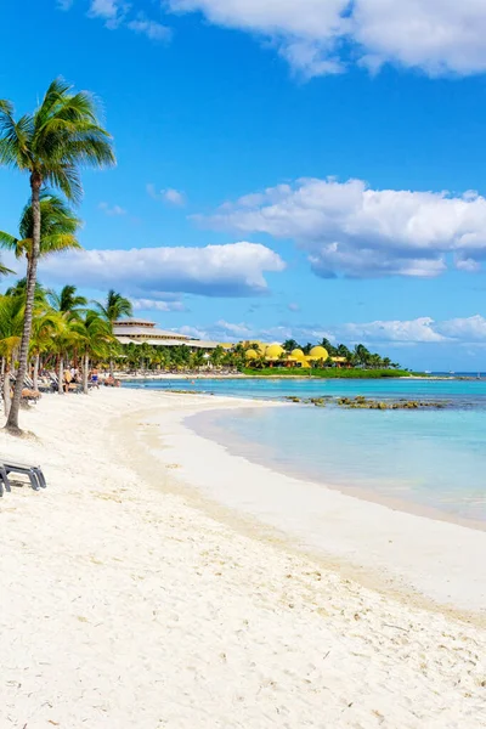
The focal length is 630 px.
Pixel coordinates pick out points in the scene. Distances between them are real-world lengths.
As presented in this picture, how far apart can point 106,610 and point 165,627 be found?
1.95ft

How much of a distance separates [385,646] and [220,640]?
154 centimetres

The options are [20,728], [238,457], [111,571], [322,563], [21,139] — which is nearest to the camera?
[20,728]

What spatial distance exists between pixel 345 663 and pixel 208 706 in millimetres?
1417

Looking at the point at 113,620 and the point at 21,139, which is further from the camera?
the point at 21,139

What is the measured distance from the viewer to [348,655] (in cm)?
547

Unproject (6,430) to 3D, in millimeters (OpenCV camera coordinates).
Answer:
(-6560, 1838, 17516)

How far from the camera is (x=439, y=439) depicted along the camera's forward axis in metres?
28.9

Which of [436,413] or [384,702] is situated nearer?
[384,702]

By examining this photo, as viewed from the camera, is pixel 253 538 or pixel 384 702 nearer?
pixel 384 702

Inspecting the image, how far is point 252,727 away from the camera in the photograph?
4250 mm

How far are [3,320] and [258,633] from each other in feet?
66.3

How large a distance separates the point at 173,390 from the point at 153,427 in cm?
4260

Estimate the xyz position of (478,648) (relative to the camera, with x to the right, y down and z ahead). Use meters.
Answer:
(2.23, 2.69, 5.98)

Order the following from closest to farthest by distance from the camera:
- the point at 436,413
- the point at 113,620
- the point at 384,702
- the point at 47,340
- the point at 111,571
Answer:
1. the point at 384,702
2. the point at 113,620
3. the point at 111,571
4. the point at 47,340
5. the point at 436,413

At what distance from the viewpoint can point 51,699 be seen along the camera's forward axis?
166 inches

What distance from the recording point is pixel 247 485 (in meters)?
14.9

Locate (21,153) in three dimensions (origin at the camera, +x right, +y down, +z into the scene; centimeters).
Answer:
(-584, -555, 1661)

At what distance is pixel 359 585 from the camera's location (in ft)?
25.9

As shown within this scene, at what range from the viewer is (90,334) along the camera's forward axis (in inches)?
1788

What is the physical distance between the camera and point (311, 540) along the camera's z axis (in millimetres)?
10188

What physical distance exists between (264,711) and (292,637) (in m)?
1.33

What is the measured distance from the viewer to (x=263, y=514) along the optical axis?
1188 centimetres
